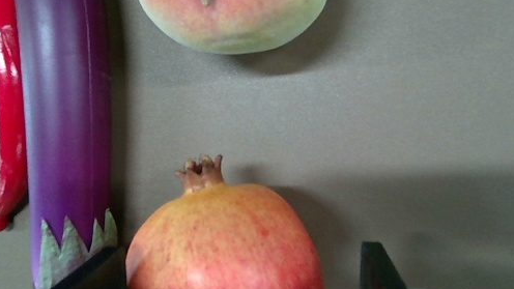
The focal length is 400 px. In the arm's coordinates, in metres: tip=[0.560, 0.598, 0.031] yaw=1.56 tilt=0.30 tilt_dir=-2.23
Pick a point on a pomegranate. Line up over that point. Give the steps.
Pomegranate: at (227, 268)
Where the gripper would land: (246, 251)
Error right in the image ≈ 0.003 m
Error up in the image ≈ 0.003 m
Image right, in the arm's axes = (cos(yaw), sin(yaw)) = (cos(1.56), sin(1.56)) = (0.011, 1.000)
Image up, in the arm's axes = (-sin(yaw), cos(yaw)) = (-1.000, 0.011)
Move = error right · image right + error up · image up = 0.003 · (0.011, 1.000) + 0.003 · (-1.000, 0.011) = (-0.003, 0.003) m
New position = tip + move = (0.560, 0.598) + (-0.003, 0.003) = (0.557, 0.601) m
Length of the move = √((-0.003)² + 0.003²) = 0.004 m
Lined up already (within 0.02 m)? 0.004 < 0.02, so yes
